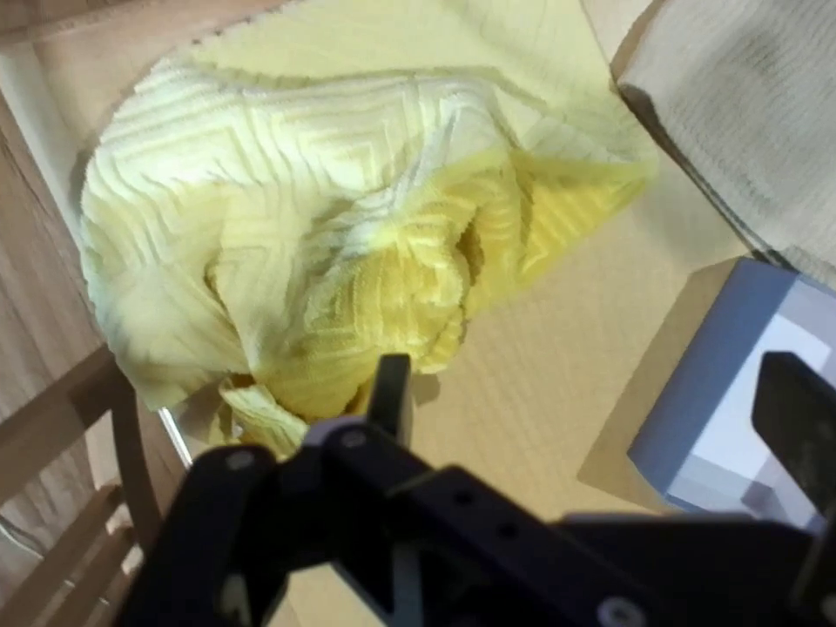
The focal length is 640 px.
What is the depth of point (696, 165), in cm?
38.4
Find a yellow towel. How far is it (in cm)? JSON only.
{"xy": [357, 162], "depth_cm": 33.3}
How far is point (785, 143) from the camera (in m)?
0.392
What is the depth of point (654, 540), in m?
0.090
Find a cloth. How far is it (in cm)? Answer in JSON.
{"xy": [818, 98], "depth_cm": 38.8}
